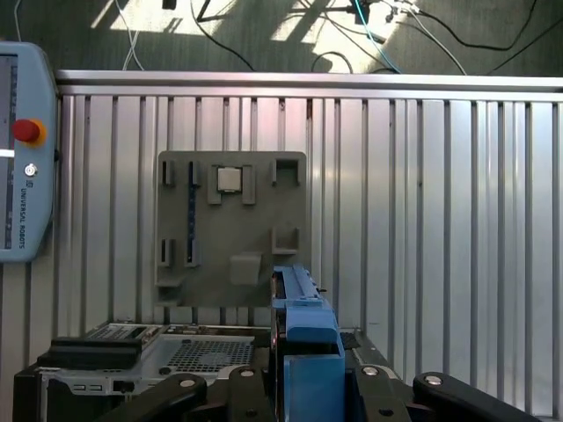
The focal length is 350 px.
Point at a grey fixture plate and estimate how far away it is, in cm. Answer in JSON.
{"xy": [260, 220], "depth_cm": 48.7}
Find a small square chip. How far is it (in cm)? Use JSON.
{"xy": [230, 178], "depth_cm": 48.0}
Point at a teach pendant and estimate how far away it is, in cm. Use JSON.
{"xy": [22, 150], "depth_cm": 46.1}
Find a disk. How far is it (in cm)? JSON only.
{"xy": [303, 338], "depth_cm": 12.7}
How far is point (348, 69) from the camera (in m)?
1.35
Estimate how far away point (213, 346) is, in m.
0.40
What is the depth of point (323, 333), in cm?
12.7
